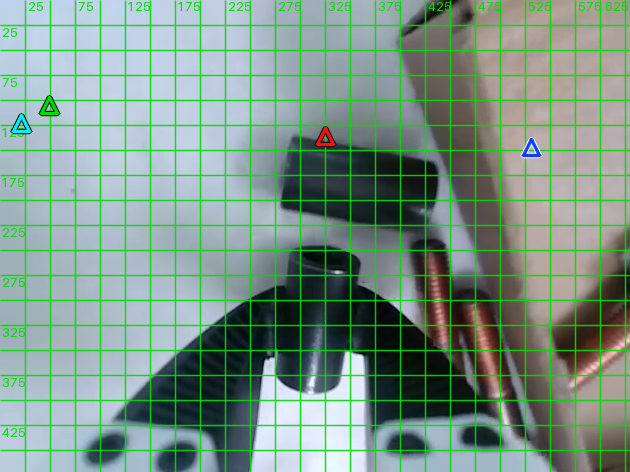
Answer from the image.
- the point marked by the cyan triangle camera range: 12 cm
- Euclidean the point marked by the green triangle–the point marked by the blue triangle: 13 cm
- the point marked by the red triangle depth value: 12 cm
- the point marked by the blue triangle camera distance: 13 cm
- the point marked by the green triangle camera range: 12 cm
